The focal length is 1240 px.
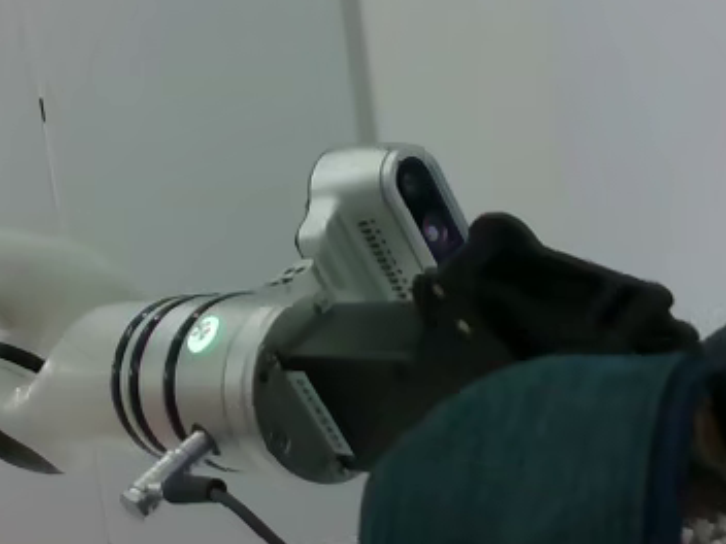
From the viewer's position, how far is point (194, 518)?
147.5 cm

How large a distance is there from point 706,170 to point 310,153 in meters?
0.677

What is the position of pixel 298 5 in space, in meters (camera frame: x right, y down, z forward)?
(-0.076, -0.311, 1.466)

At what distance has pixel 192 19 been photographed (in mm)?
1448

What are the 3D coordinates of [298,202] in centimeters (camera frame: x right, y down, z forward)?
(-7.7, -8.2, 147.7)

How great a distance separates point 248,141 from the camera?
146.5 centimetres

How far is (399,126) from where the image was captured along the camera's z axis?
140.4 centimetres

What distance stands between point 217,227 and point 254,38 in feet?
0.737

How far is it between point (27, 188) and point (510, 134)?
592 millimetres

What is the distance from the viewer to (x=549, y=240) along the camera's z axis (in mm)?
1100

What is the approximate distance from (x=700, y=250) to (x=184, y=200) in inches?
28.32

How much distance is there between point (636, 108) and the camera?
3.090 ft

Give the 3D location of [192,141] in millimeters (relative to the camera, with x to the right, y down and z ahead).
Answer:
(-199, -153, 1454)

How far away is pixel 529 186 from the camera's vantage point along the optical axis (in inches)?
44.16

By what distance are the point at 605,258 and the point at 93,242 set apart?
663mm

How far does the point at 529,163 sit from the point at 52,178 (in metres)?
0.595

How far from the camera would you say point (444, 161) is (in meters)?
1.295

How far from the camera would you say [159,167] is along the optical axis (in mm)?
1449
